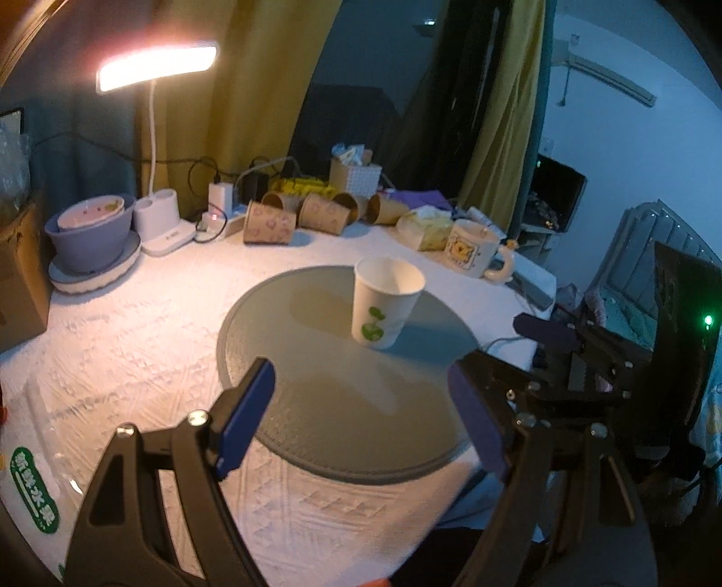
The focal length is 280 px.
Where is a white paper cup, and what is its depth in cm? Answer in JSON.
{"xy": [382, 292], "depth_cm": 24.6}
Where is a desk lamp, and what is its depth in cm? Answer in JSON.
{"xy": [161, 229], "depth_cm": 36.7}
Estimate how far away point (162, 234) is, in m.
0.373
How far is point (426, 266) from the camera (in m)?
0.491
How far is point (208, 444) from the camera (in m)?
0.064
